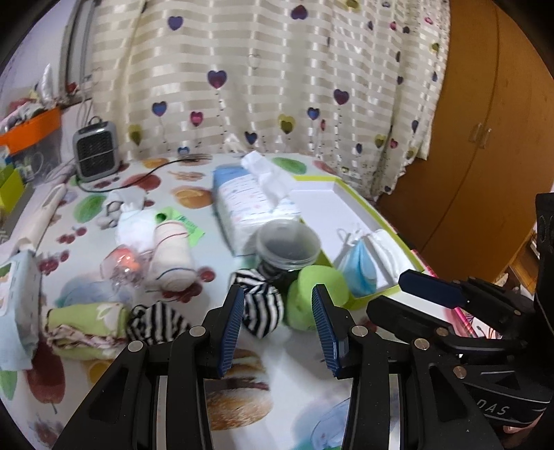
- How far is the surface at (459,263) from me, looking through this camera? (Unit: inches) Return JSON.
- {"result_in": 27.7}
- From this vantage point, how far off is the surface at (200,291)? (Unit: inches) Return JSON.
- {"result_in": 8.9}
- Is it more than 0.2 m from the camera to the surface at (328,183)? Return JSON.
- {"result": true}
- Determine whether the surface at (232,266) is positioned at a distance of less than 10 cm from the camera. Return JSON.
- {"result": false}
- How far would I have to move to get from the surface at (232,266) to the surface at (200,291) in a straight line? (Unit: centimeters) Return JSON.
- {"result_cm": 5.4}
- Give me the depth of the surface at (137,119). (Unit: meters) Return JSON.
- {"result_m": 0.453}
